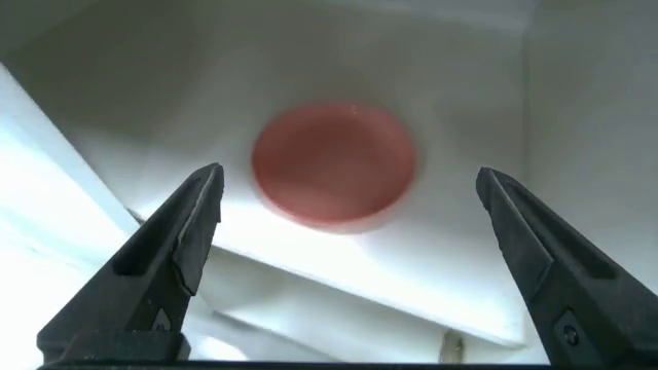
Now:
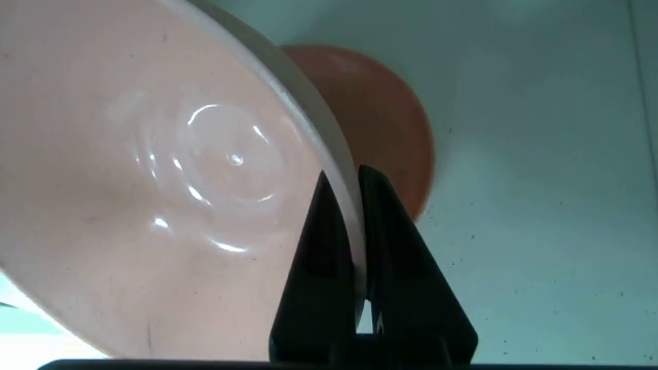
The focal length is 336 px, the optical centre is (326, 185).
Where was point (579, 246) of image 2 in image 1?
[483, 220]
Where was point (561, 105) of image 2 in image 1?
[485, 156]
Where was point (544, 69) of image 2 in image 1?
[478, 137]
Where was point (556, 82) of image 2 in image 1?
[483, 144]
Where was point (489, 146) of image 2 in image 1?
[443, 170]
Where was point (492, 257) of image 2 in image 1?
[438, 221]
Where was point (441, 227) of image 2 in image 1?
[412, 204]
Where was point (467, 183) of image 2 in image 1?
[429, 186]
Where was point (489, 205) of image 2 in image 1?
[440, 197]
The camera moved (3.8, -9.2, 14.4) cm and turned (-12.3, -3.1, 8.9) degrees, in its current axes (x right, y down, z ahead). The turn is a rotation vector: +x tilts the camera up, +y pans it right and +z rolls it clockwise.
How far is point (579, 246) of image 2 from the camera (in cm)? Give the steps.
In image 1: (483, 220)
Lens distortion: small
Corrected for the turn = (483, 220) rotated by (12.3, 3.1, -8.9) degrees = (505, 121)
Disparity in y = 121 - 246 = -125 px
Pixels from centre = 121 - 185 = -64 px
Depth = (focal length × move down - pixels from centre × move ahead) / disparity = (336 × (-9.2) - (-64) × 14.4) / (-125) = (-3091.2 - (-921.6)) / (-125) = -2169.6 / (-125) = 17.4 cm
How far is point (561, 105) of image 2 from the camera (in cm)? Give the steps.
In image 1: (485, 156)
Lens distortion: small
Corrected for the turn = (485, 156) rotated by (12.3, 3.1, -8.9) degrees = (504, 51)
Disparity in x = 504 - 561 = -57 px
Pixels from centre = 504 - 326 = 178 px
Depth = (focal length × move right - pixels from centre × move ahead) / disparity = (336 × 3.8 - 178 × 14.4) / (-57) = (1276.8 - 2563.2) / (-57) = -1286.4 / (-57) = 22.6 cm
